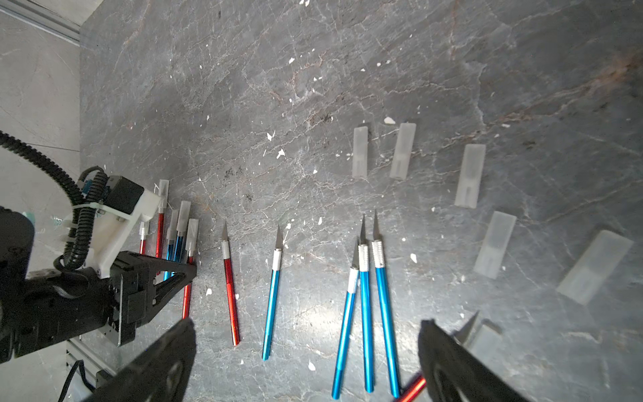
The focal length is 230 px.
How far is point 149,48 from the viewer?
379mm

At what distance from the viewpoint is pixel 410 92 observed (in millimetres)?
179

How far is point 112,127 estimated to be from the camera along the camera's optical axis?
0.447m

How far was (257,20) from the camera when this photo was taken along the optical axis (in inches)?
10.18

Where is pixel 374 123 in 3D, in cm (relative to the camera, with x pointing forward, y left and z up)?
(19.3, -5.6, 6.2)

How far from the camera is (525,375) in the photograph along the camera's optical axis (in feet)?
0.479

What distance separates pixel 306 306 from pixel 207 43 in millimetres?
335

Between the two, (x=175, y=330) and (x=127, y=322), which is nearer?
(x=175, y=330)

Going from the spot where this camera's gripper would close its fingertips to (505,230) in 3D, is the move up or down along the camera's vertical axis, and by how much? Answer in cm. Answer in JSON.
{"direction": "up", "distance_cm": 3.3}

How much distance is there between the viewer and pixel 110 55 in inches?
17.94

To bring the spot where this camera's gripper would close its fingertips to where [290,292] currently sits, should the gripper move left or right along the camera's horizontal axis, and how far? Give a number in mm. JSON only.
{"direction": "left", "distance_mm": 20}

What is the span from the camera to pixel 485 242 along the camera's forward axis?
15.2 centimetres

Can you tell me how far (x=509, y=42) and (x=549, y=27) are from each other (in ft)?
0.062

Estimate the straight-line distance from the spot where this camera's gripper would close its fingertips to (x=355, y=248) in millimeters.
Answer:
113

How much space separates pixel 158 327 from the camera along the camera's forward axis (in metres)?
0.357

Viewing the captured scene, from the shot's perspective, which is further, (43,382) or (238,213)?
(43,382)

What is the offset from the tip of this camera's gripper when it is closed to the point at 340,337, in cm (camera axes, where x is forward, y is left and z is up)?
(10.7, -2.7, -6.3)

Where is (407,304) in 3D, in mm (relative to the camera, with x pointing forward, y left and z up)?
(180, -79, -77)

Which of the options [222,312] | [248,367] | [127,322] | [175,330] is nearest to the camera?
[175,330]

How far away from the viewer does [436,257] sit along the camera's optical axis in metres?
0.170

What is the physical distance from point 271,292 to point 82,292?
0.557ft

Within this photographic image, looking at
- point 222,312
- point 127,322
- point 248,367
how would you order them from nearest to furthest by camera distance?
point 127,322, point 248,367, point 222,312

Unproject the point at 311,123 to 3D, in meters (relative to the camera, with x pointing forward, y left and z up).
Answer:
(0.224, -0.002, 0.072)

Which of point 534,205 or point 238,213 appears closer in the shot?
point 534,205

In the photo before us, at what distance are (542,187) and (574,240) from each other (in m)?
0.033

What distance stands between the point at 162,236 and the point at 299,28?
32.9 cm

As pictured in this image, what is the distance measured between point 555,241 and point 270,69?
27.4cm
